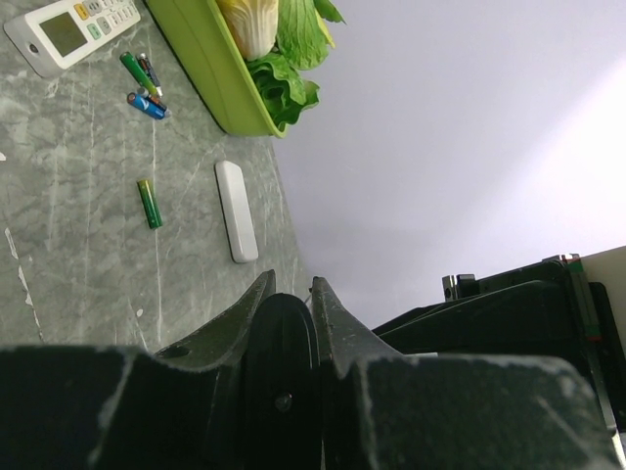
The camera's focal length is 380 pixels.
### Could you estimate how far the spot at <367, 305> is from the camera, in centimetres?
Approximately 84 cm.

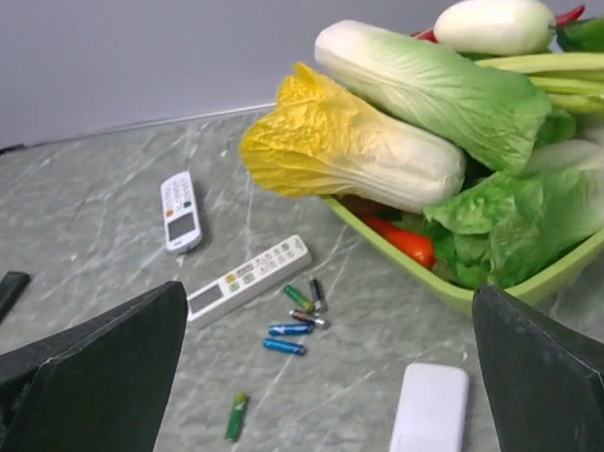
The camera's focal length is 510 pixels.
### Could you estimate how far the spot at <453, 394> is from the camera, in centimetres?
Approximately 40 cm.

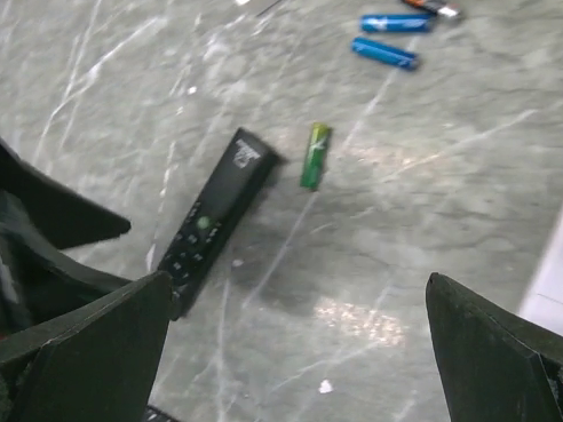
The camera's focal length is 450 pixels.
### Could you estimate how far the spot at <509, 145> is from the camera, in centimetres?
Approximately 24 cm.

